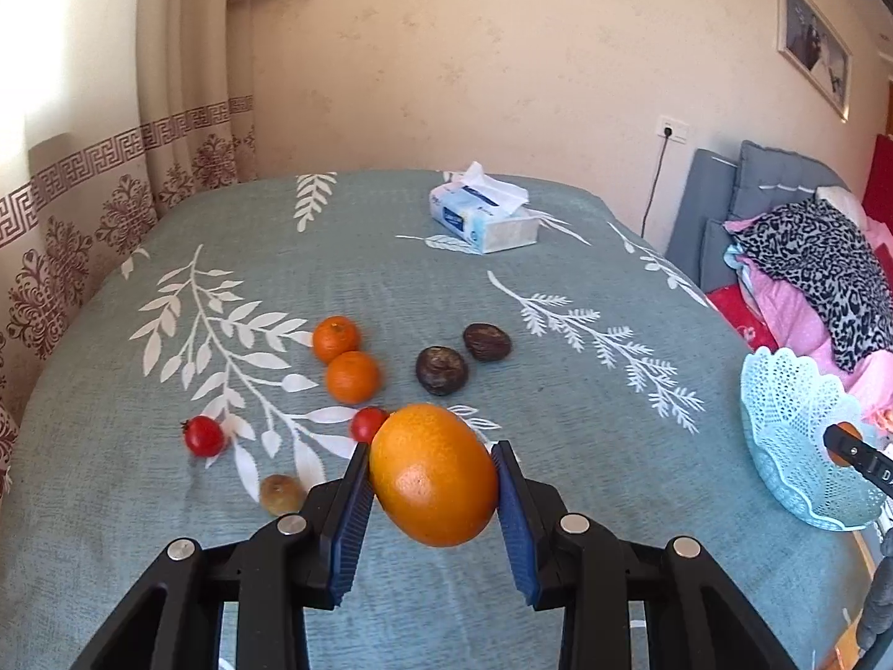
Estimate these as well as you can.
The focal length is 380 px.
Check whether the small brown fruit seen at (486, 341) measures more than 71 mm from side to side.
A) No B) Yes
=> A) No
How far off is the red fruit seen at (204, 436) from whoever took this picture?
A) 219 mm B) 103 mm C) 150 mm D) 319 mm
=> A) 219 mm
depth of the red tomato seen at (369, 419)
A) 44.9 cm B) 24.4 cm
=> B) 24.4 cm
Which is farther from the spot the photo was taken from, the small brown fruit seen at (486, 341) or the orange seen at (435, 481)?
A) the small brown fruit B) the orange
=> A) the small brown fruit
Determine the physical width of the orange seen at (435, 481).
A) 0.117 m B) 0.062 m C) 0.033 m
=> C) 0.033 m
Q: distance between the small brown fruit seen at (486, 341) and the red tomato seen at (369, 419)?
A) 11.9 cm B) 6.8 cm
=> A) 11.9 cm
